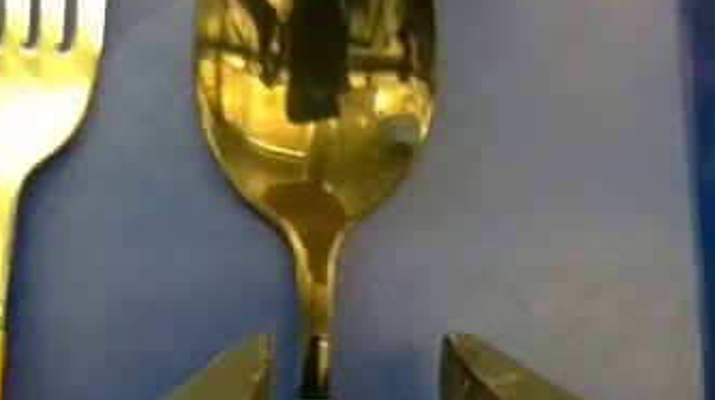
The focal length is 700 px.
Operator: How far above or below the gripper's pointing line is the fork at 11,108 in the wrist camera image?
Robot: Up by 3.6 cm
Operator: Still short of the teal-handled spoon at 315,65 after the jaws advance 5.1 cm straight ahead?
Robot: No
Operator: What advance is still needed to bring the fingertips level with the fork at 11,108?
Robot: 3.0 cm
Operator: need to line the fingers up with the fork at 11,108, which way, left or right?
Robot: Left
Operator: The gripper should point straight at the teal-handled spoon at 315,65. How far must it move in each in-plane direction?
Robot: Left by 0.9 cm and up by 4.3 cm
